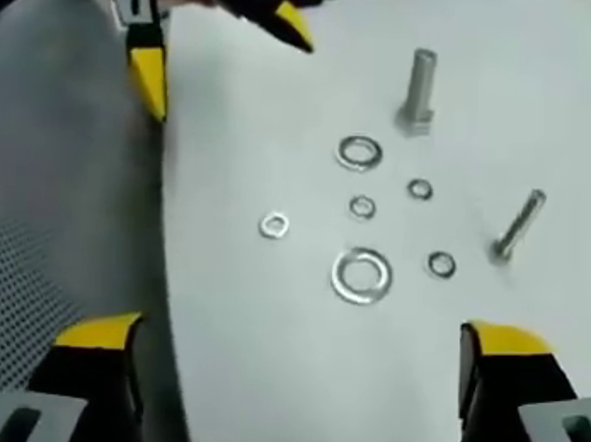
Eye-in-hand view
Q: Along the optical axis, what's the offset from point [334, 143] to point [556, 55]? Tell me briefly.
A: Something like 0.100 m.
Q: Is point [394, 97] further back in the scene than point [346, 155]? (Y/N)
A: Y
Q: So how far away from us is point [380, 79] in this picture? Tell me briefly.
A: Around 0.327 m.
Q: Check whether point [465, 58] lies at a greater depth than point [198, 155]. (Y/N)
A: Y
Q: Give an estimate of the distance between point [465, 58] and point [556, 55]. Tell me briefly.
A: Roughly 0.178 m in a straight line.
Q: What is the true 3D distance from point [346, 155] to point [334, 143]? Tell me briefly.
A: Estimated: 0.017 m.
